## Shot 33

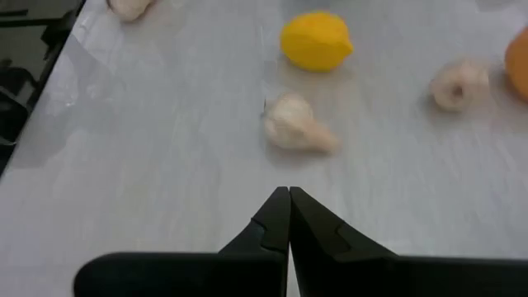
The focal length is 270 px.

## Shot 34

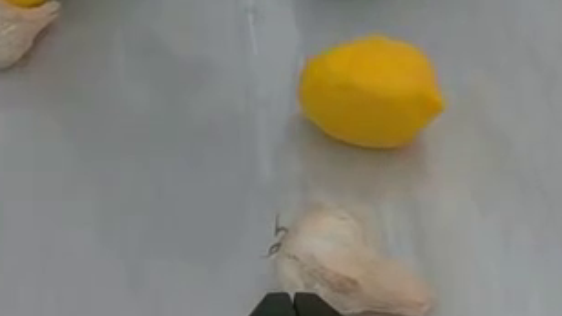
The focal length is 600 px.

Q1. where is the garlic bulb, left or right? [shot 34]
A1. Left.

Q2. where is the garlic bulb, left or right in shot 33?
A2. Right.

